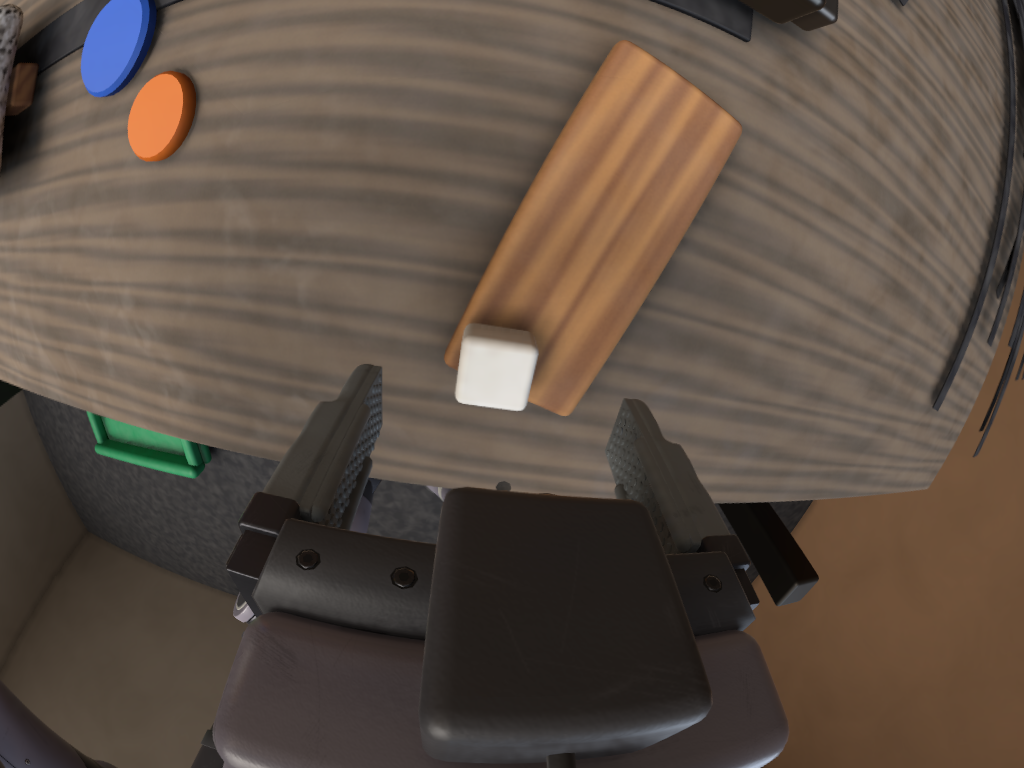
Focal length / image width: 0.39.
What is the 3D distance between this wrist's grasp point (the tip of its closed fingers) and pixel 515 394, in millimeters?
54

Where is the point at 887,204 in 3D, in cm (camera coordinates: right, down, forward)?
(31.2, -14.9, 20.1)

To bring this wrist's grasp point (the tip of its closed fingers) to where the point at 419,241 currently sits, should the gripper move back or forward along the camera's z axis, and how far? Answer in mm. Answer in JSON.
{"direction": "forward", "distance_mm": 57}

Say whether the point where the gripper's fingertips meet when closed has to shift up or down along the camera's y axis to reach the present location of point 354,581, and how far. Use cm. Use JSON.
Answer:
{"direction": "down", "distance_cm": 2.2}

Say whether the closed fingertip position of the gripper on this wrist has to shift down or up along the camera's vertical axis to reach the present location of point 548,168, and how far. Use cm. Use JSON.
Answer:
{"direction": "up", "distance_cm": 12.2}

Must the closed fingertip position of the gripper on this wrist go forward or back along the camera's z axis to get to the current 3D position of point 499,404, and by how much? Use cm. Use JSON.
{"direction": "forward", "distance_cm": 5.6}

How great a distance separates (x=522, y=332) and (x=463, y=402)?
0.050 m

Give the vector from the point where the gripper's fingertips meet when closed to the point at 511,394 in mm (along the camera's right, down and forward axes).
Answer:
(4, -6, 54)

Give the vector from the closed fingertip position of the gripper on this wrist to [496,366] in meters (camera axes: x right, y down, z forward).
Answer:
(-0.004, -0.020, 0.046)

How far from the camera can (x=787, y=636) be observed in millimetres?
1404

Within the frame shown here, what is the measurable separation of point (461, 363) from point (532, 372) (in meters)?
0.037

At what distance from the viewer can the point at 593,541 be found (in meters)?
0.049

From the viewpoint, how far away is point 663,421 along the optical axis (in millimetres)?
281

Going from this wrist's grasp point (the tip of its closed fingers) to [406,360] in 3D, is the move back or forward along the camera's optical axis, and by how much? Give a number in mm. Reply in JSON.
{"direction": "forward", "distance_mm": 91}

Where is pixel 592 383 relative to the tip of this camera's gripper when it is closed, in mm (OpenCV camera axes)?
(58, -11, 105)

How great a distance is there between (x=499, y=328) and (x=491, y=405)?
42 millimetres

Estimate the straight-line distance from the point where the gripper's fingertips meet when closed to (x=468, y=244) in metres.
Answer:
0.111

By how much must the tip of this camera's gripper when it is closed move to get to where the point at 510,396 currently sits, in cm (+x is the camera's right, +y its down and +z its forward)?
(0.4, -0.5, 5.4)

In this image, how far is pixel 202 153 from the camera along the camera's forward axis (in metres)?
0.172

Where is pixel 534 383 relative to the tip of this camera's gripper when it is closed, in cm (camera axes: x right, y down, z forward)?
(1.8, -1.1, 8.3)
